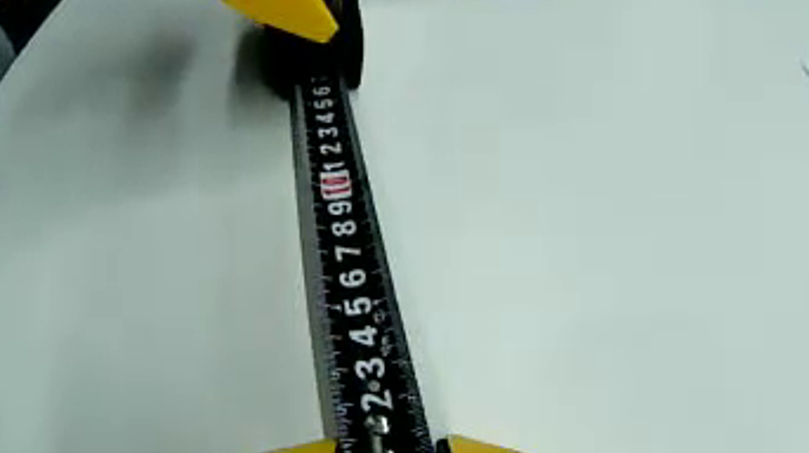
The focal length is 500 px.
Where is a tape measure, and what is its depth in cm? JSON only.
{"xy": [369, 383], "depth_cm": 12.2}
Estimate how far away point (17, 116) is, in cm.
24.4
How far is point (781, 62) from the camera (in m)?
0.266
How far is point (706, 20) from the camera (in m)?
0.297
